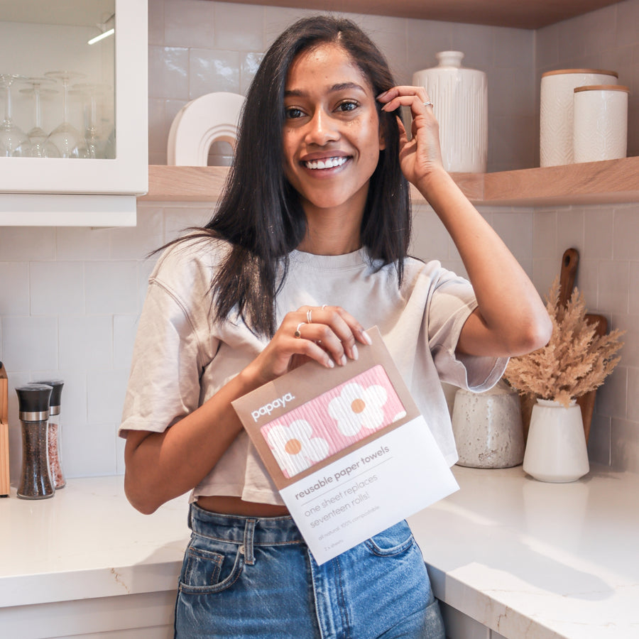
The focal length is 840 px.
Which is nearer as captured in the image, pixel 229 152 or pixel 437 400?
pixel 437 400

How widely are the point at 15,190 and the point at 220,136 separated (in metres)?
0.46

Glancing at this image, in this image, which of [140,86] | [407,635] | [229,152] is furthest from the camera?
[229,152]

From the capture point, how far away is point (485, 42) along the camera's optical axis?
79.9 inches

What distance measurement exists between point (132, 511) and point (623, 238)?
117 centimetres

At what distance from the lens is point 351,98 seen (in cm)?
111

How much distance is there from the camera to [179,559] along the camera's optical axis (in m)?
1.30

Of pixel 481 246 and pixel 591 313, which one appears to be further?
pixel 591 313

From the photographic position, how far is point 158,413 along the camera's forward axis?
3.40ft

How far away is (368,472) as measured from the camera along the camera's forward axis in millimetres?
997

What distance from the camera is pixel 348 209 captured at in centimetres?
121

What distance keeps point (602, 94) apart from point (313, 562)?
3.56ft

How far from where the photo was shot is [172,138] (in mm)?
1678

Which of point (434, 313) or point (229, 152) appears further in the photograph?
point (229, 152)

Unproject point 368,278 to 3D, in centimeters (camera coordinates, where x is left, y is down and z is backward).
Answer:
(-7, -6, -120)

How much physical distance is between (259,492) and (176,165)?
831 millimetres

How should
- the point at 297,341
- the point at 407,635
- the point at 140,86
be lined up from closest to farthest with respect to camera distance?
the point at 297,341 < the point at 407,635 < the point at 140,86

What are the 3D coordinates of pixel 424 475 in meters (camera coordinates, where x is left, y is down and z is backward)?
(-0.13, 0.19, -1.02)

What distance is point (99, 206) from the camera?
1.45 meters

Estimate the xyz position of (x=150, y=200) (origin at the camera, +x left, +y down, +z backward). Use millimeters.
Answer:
(362, -254, -1789)

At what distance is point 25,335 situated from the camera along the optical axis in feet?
5.77

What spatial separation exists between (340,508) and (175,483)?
0.71 feet

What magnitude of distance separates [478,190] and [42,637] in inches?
46.9
